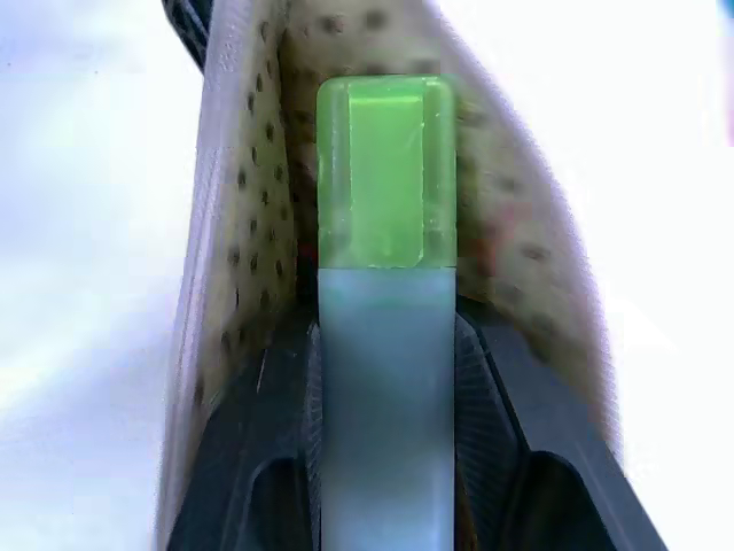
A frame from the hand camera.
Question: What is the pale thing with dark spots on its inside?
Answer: It looks like an open fabric pouch.

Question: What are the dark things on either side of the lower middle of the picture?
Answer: They are the gripper's fingers.

Question: Determine whether the point at (x=379, y=479) is positioned at a distance of less than 4.7 centimeters from the camera. Reply YES or NO.
Answer: NO.

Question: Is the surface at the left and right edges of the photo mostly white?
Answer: Yes, mostly white.

Question: i need the depth for the marker near (x=385, y=218)
Answer: 8.0 centimeters.

